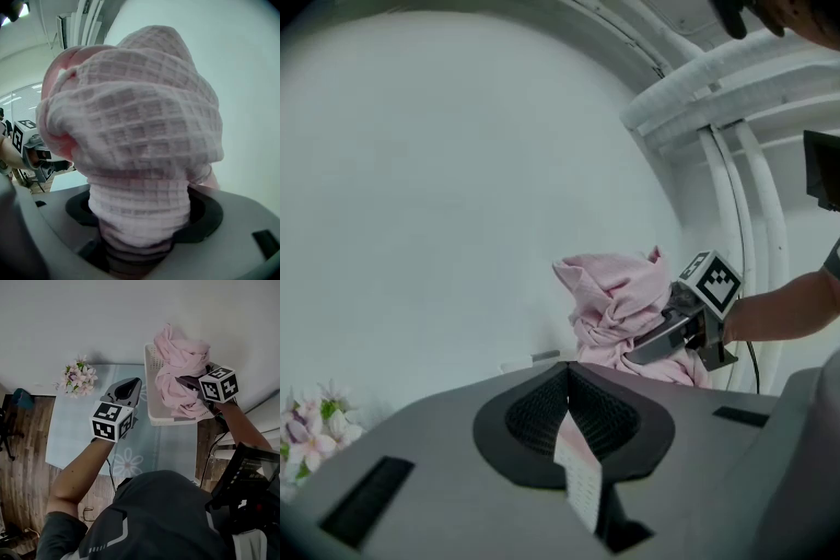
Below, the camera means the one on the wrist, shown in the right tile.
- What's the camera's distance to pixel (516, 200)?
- 37.2cm
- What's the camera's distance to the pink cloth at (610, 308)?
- 18.0cm
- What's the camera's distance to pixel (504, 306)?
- 35.8cm
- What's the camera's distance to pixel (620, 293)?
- 17.3cm
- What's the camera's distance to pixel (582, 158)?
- 47.3cm
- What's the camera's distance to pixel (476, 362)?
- 32.1cm
